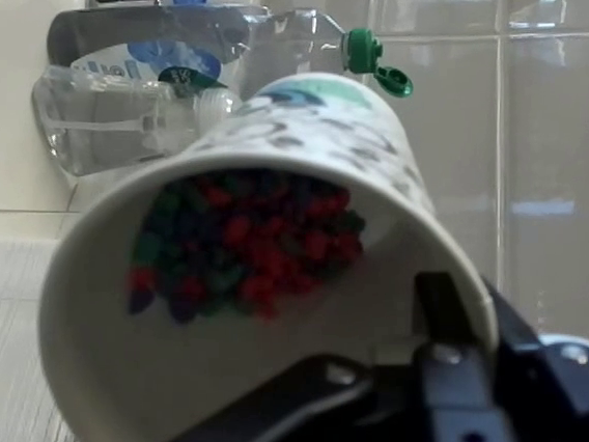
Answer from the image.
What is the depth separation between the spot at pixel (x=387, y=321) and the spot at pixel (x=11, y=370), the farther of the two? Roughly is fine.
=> 0.19m.
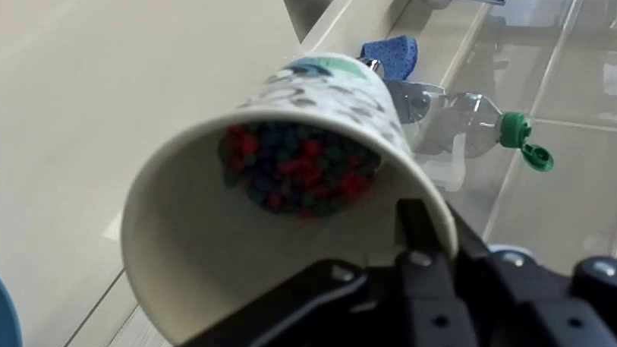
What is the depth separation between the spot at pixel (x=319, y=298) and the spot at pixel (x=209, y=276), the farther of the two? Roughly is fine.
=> 0.07m.
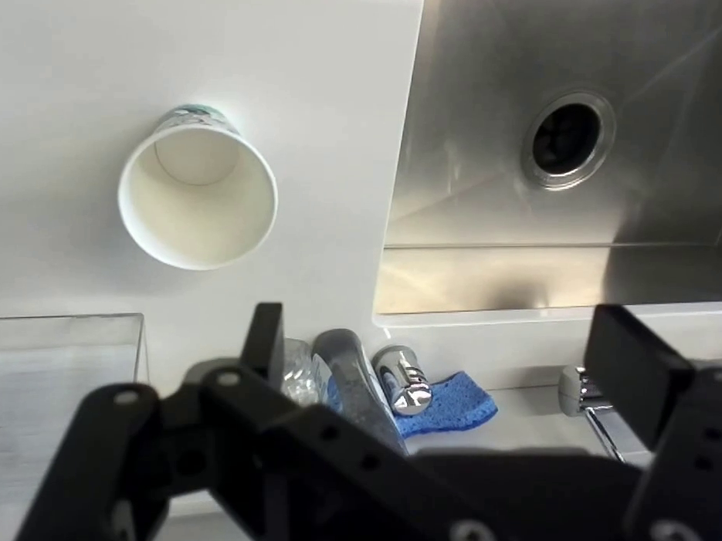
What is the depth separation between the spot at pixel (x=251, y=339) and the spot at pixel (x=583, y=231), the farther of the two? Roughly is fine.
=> 0.61m.
